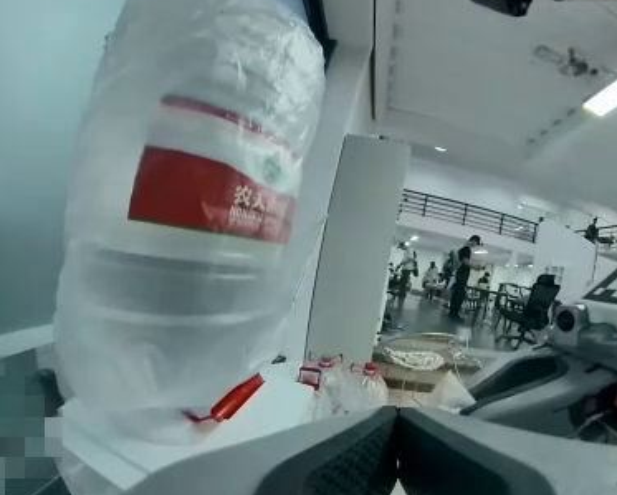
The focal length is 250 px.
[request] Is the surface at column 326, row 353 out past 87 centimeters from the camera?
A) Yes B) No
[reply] A
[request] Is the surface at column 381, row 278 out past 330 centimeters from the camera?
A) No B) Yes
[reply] A
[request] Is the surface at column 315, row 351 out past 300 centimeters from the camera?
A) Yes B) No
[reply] B
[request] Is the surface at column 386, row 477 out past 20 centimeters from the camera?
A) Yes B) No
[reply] B
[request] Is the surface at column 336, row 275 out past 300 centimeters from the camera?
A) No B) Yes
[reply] A
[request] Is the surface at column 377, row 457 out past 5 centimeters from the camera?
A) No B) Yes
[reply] B
